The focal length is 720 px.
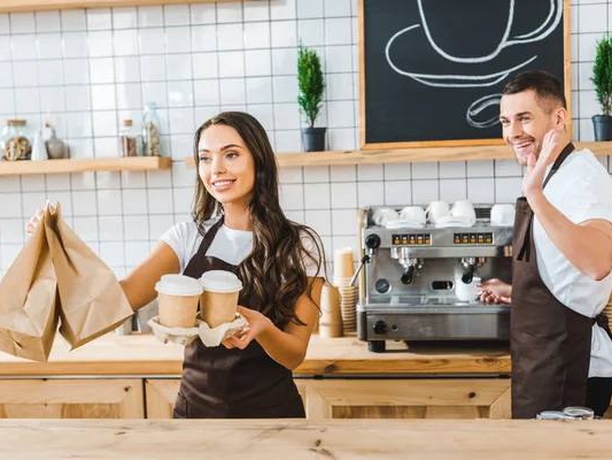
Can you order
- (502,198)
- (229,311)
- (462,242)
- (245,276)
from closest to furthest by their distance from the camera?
(229,311)
(245,276)
(462,242)
(502,198)

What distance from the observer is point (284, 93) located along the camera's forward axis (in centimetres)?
294

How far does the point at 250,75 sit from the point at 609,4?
1427 millimetres

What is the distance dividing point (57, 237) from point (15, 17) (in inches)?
77.6

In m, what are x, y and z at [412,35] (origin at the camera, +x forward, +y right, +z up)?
(2.85, 0.42, 0.77)

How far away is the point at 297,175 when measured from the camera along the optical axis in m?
2.97

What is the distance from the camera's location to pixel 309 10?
9.51 ft

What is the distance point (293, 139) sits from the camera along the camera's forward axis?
116 inches

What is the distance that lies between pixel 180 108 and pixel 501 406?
5.60ft

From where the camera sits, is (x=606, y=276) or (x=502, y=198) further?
(x=502, y=198)

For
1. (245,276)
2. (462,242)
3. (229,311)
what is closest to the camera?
(229,311)

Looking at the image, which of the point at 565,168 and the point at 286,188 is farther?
the point at 286,188

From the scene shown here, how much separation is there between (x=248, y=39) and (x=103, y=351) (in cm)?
136

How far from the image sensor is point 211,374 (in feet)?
6.15

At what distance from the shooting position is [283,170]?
9.72 ft

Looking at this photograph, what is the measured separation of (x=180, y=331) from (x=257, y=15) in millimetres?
1899

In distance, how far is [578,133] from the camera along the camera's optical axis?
2836 mm

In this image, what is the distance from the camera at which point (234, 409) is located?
6.10 feet

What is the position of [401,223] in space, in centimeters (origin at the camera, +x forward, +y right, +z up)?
(249, 33, 2)

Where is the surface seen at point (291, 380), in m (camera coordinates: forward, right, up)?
(1.94, -0.04, -0.40)

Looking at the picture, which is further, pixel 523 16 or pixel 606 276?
pixel 523 16

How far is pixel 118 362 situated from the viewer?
243 centimetres

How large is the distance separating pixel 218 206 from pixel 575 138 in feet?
5.18
